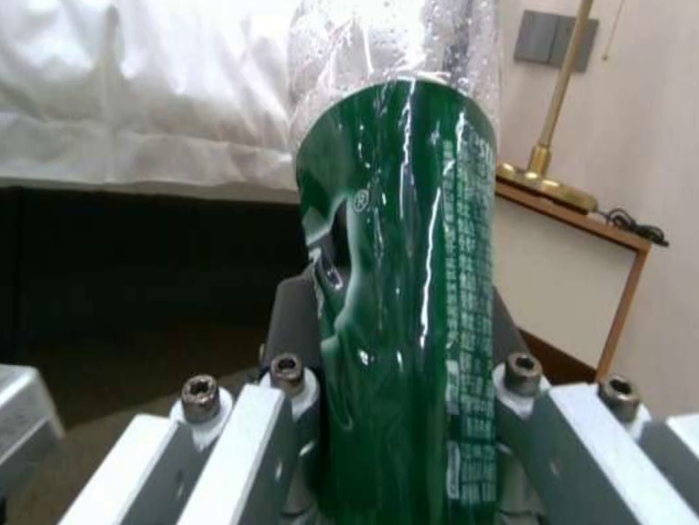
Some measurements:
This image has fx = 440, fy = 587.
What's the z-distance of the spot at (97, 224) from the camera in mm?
500 millimetres
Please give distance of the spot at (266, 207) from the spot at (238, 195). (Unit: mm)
100 millimetres
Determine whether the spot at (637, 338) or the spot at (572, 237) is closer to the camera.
The spot at (572, 237)
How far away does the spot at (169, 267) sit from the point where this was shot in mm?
604 millimetres
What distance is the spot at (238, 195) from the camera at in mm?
587 millimetres
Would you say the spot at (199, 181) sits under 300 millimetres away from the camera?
Nope
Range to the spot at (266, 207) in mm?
686 millimetres
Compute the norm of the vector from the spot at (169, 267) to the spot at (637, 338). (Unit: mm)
954 millimetres
